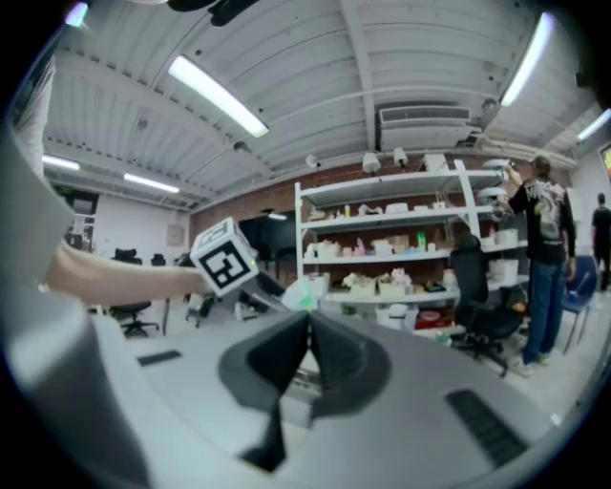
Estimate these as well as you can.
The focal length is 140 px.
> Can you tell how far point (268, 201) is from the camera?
around 2.81 metres
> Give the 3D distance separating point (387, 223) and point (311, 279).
around 1.18 metres
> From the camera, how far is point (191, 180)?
around 2.78 metres
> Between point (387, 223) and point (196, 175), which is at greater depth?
point (196, 175)
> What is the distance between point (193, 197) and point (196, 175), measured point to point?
around 1.42 metres
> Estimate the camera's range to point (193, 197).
around 3.62 metres
